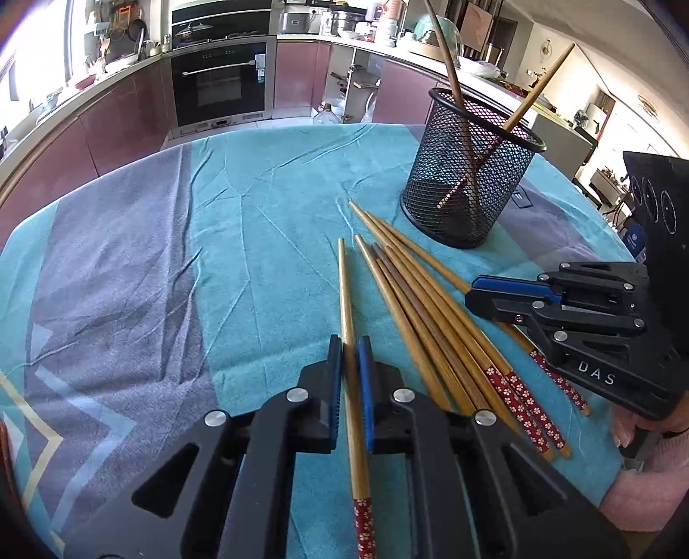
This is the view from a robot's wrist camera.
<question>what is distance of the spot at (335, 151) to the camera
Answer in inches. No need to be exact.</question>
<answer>Approximately 10in</answer>
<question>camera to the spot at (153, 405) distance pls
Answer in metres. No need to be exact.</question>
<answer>Approximately 0.09m</answer>
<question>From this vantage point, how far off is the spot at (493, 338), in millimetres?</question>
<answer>Approximately 146mm</answer>
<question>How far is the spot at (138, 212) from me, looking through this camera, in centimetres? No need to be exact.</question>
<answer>Approximately 16cm</answer>
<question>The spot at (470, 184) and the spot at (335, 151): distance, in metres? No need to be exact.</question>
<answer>Approximately 0.15m</answer>
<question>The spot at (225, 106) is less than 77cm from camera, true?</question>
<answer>Nope</answer>
